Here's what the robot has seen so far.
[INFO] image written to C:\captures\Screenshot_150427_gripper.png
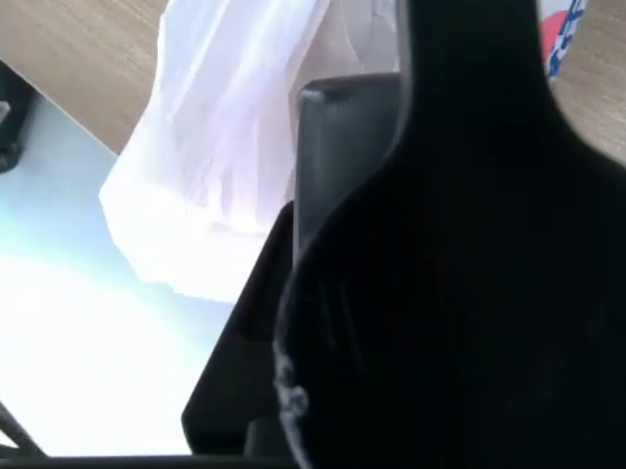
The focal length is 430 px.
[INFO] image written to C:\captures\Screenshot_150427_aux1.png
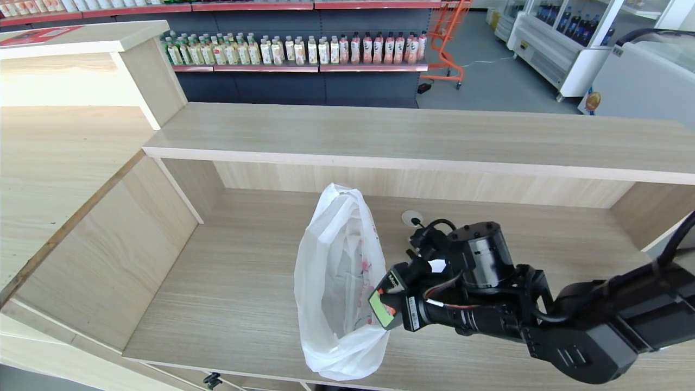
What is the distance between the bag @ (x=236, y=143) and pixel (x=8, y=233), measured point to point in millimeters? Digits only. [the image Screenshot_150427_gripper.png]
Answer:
1696
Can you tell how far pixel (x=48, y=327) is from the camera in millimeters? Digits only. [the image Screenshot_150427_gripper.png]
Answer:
1475
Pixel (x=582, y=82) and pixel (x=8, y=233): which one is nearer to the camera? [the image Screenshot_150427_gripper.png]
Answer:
pixel (x=582, y=82)
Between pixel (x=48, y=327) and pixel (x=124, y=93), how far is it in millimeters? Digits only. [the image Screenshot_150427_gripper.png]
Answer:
1411
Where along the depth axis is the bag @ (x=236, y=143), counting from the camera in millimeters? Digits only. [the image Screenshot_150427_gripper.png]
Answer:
239
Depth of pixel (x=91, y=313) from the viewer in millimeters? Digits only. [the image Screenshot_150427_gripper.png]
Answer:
1394
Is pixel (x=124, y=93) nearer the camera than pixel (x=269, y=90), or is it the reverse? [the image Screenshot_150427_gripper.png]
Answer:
pixel (x=269, y=90)
